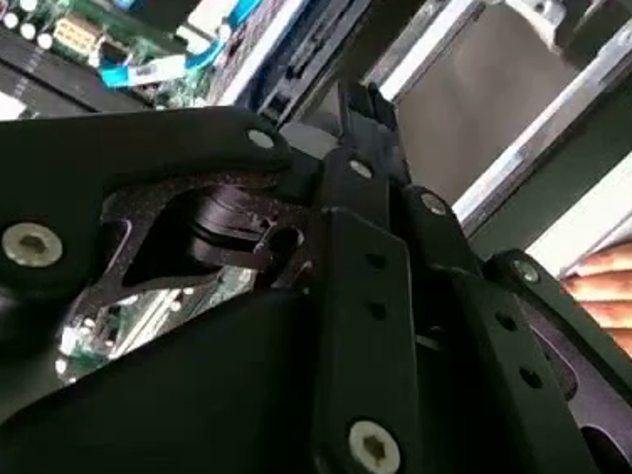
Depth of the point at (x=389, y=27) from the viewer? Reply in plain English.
Its depth is about 19.3 centimeters.
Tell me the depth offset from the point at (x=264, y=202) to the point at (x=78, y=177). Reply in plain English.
That's about -2.9 centimeters.
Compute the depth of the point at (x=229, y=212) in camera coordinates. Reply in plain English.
The depth is 11.1 centimeters.
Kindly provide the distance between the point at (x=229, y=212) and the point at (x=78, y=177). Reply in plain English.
approx 3.2 centimeters
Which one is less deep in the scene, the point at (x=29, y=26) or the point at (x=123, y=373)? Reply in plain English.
The closer one is the point at (x=123, y=373).
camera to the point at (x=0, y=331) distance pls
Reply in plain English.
The depth is 6.9 centimeters.
